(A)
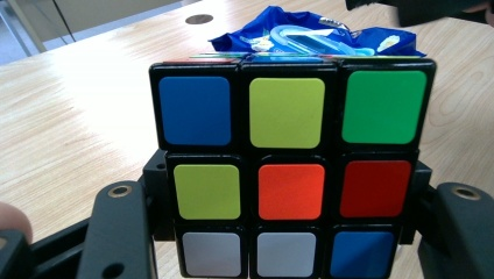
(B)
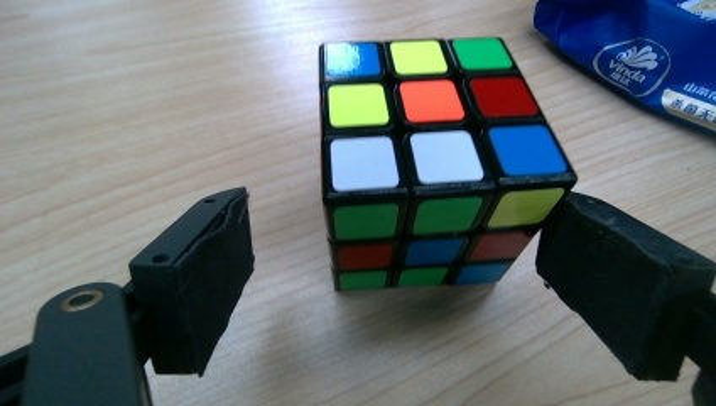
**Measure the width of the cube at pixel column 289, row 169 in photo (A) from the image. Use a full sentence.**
A gripper closing on the cube at pixel column 289, row 169 in photo (A) needs an opening of about 1.7 cm.

